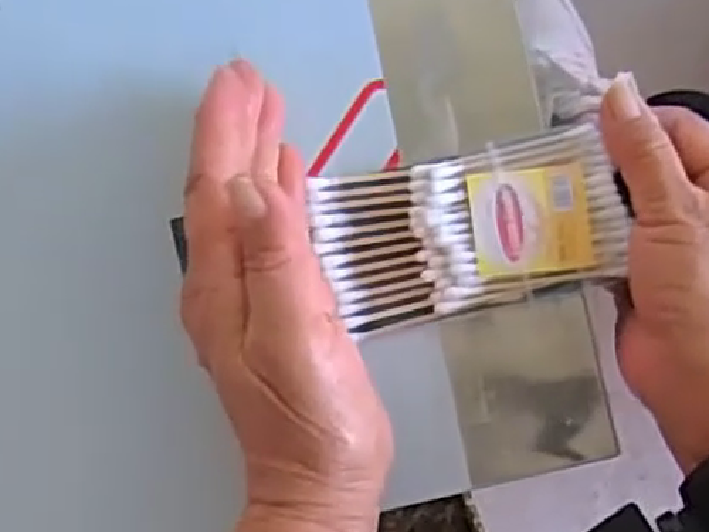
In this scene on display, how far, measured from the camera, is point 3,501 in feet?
1.257

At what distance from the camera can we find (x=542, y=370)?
381 millimetres

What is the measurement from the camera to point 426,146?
0.389 metres

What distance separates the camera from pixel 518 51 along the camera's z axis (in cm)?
38.8

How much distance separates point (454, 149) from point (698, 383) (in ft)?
0.419

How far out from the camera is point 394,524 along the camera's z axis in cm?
75.8

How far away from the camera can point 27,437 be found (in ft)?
1.277

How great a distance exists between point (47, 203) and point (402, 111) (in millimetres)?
141

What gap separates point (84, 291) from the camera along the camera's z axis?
397mm

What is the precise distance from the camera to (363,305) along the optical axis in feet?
1.243

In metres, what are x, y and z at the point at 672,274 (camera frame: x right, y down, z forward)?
(0.111, 0.003, 0.339)

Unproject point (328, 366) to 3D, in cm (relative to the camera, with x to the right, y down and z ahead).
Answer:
(-0.7, 3.1, 30.3)

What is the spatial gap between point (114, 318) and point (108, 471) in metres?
0.058

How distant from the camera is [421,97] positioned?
0.392 m

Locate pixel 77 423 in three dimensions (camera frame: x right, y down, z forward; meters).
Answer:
(-0.104, 0.061, 0.392)
